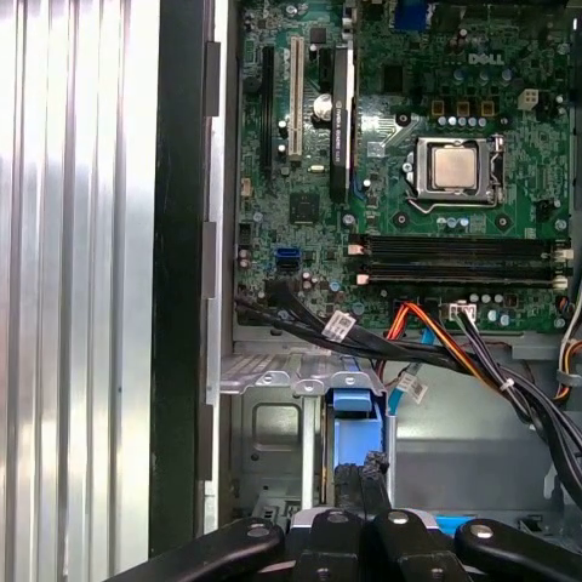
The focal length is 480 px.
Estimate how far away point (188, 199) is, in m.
0.193
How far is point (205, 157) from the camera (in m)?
0.196
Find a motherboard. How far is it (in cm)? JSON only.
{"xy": [404, 166], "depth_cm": 35.0}
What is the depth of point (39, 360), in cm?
36.8
